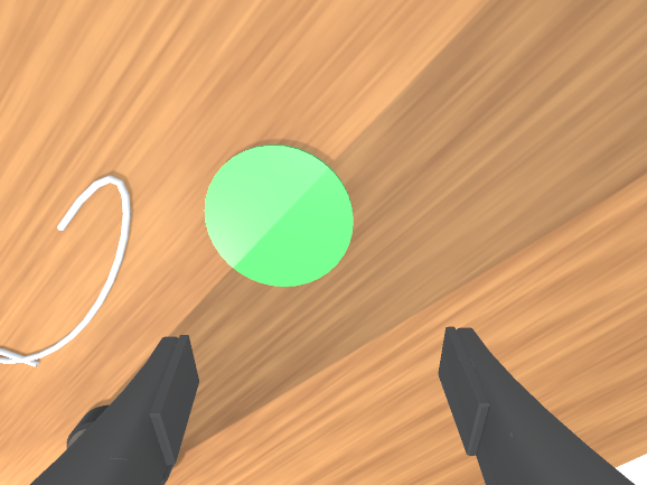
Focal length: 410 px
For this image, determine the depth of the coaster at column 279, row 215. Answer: roughly 0.256 meters
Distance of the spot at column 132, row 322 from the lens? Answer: roughly 0.306 meters
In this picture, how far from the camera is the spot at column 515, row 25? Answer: roughly 0.207 meters
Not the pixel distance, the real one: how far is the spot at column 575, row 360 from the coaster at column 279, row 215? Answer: roughly 0.223 meters
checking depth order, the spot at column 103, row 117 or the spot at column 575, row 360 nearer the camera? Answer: the spot at column 103, row 117
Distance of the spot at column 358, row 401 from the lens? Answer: roughly 0.317 meters
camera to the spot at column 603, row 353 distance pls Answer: roughly 0.280 meters
